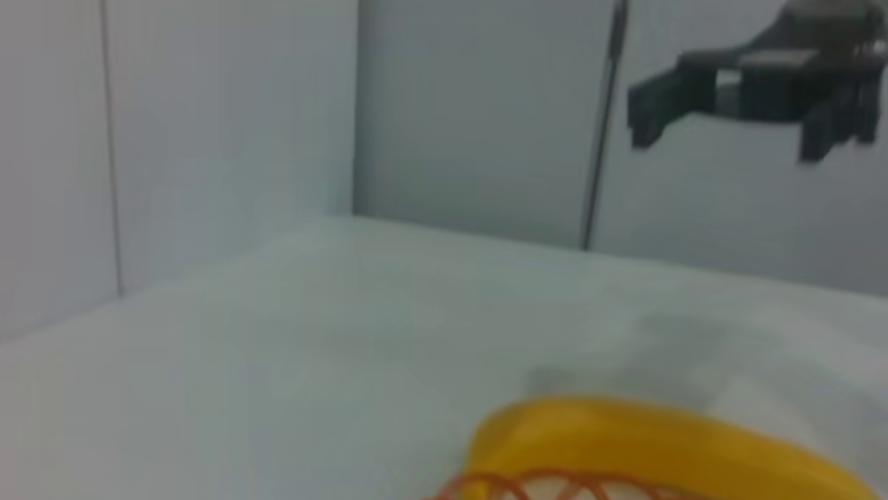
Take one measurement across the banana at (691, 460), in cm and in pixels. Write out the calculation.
Physical size ~ 17.5 cm
Opposite edges: (481, 424), (872, 491)
Size in pixels = sqrt((872 - 481)**2 + (491 - 424)**2) = 397 px
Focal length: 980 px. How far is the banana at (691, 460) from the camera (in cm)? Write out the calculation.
Distance from the camera = focal length * physical size / size in pixels = 980 * 17.5 / 397 = 43.2 cm
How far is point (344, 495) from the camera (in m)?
0.457
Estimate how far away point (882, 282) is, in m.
0.831
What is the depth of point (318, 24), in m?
0.878
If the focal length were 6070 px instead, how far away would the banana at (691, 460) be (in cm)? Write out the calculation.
Distance from the camera = focal length * physical size / size in pixels = 6070 * 17.5 / 397 = 267.6 cm
